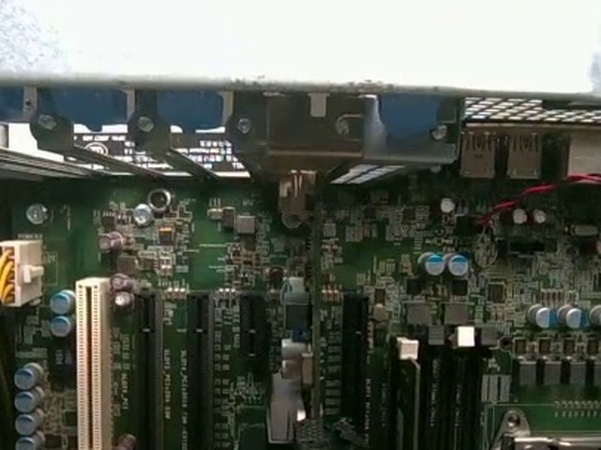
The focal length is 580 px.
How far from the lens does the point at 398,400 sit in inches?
8.89

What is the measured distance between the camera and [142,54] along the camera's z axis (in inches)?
3.20

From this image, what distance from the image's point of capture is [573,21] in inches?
3.28

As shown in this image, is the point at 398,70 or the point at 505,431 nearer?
the point at 398,70

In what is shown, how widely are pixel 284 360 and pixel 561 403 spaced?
13.2 cm

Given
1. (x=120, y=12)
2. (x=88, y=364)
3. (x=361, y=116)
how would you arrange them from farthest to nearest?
(x=88, y=364), (x=361, y=116), (x=120, y=12)

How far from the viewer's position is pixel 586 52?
3.29 inches

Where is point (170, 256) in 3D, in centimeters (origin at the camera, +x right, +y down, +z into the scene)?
(-5.1, 1.3, 23.1)

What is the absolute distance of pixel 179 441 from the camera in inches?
9.09

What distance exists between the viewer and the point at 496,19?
83mm

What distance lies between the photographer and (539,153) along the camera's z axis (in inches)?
8.66

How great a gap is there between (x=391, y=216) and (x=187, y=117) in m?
0.135

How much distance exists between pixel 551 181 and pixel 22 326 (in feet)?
0.706

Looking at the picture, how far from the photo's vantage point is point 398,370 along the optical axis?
0.227m

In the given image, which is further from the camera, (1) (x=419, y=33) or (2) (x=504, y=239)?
(2) (x=504, y=239)

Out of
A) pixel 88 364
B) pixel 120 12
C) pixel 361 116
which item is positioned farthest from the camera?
pixel 88 364

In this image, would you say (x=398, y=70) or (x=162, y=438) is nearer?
(x=398, y=70)

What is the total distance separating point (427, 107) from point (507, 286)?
0.479ft

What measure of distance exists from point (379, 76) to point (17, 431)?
0.695ft

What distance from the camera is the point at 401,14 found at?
0.082 meters

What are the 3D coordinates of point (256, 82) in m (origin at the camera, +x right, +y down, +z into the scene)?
(-0.006, -0.020, 0.082)

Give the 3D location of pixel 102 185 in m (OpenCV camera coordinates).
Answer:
(-0.078, -0.015, 0.229)

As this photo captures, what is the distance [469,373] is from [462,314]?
0.95 inches
